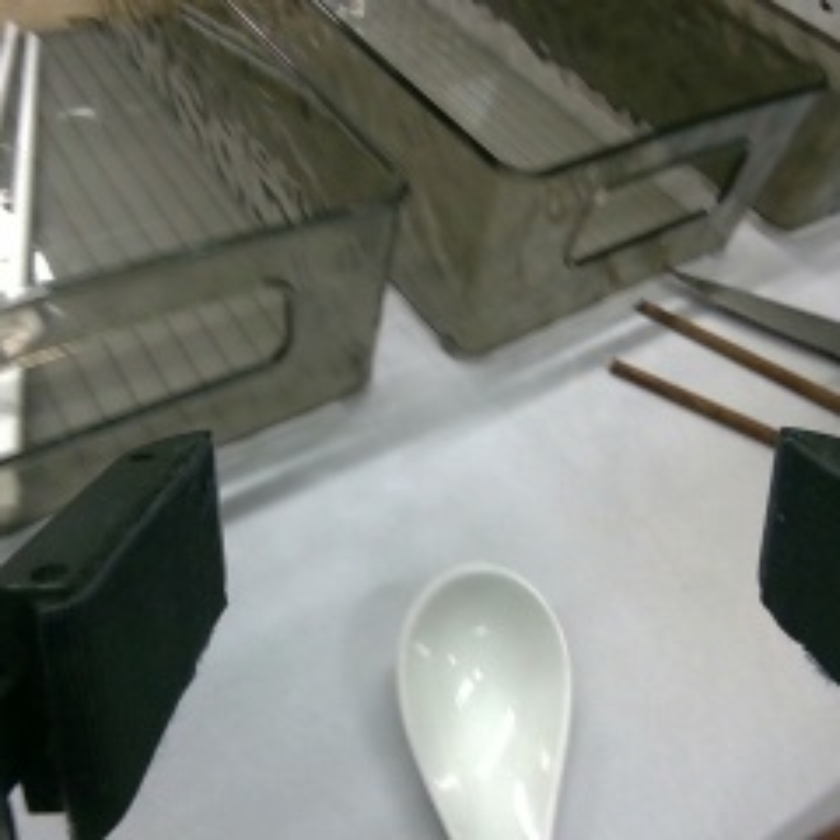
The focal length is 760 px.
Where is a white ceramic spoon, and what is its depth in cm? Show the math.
Position in the image: (484, 694)
Endpoints: (400, 701), (572, 701)
Size in the image = 572 - 400 = 172 px
Actual size ~ 4.1 cm
Depth = focal length * actual size / size in the image = 760 * 4.1 / 172 = 18.1 cm
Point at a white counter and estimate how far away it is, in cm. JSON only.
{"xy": [533, 474], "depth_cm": 23.7}
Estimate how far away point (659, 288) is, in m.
0.303
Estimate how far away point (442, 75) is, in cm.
37.7
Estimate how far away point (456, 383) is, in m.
0.255
